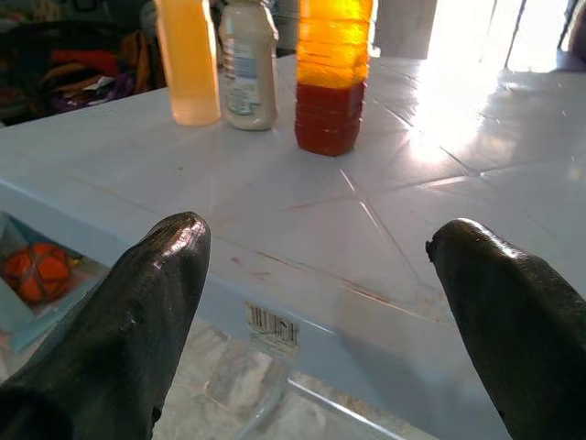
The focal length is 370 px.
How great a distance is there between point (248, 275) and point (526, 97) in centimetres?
52.0

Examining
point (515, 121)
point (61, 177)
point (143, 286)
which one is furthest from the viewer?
point (515, 121)

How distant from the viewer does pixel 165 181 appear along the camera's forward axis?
0.30 meters

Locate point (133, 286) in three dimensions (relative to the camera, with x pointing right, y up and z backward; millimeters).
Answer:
(-28, -12, -65)

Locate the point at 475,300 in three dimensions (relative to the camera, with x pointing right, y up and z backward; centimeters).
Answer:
(4.1, -1.9, -8.2)

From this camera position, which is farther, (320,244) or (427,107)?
(427,107)

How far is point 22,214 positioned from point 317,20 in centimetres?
27.9

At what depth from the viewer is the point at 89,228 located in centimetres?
24.7

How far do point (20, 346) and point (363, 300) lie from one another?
1229 mm

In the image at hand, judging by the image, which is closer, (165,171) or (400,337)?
(400,337)

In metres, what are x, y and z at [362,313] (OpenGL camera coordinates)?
(0.034, -0.047, -0.178)

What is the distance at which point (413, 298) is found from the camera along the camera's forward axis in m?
0.18

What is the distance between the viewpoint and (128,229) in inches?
9.39

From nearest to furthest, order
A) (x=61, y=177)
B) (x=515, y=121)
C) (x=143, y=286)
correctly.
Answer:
(x=143, y=286) → (x=61, y=177) → (x=515, y=121)

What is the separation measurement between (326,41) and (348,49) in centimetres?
1.9

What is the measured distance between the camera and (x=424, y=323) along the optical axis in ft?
0.56

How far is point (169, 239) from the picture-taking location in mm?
82

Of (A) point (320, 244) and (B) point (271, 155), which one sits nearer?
(A) point (320, 244)

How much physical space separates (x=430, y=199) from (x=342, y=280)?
0.11m

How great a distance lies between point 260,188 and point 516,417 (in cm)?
23.3

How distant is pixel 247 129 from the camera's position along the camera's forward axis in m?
0.40

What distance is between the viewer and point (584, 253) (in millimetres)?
216

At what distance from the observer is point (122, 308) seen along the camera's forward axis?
0.06 m
